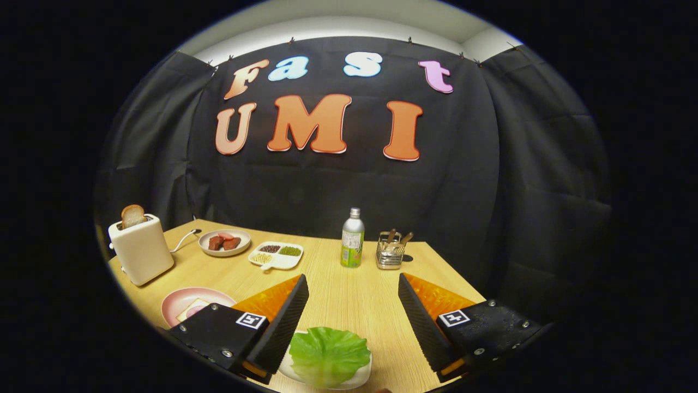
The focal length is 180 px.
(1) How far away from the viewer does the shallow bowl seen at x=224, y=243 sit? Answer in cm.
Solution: 48.0 centimeters.
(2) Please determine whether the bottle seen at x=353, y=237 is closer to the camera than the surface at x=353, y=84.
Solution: Yep.
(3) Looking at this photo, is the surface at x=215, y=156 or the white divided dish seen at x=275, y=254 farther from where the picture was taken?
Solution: The surface at x=215, y=156.
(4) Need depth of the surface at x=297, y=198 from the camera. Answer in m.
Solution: 0.788 meters.
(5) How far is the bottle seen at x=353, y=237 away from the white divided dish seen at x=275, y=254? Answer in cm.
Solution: 24.4 centimeters.
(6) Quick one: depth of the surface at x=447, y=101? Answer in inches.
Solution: 26.1 inches.
